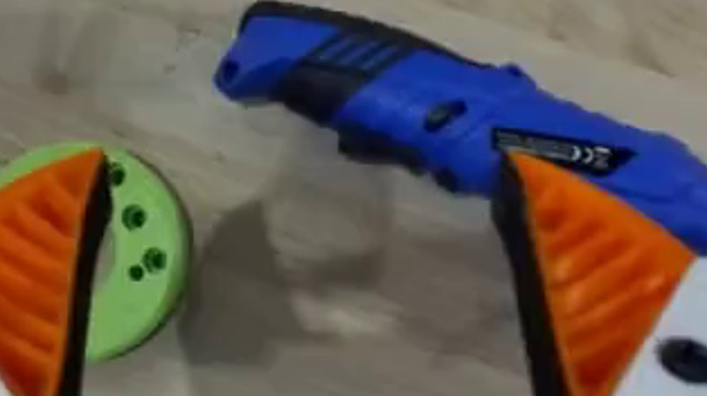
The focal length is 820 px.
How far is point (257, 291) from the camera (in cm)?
32.9
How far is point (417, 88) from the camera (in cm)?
29.6
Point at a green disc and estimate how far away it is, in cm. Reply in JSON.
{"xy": [129, 246], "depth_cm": 31.7}
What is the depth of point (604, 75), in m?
0.34
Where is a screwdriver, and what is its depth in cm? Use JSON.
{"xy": [476, 122], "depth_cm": 29.0}
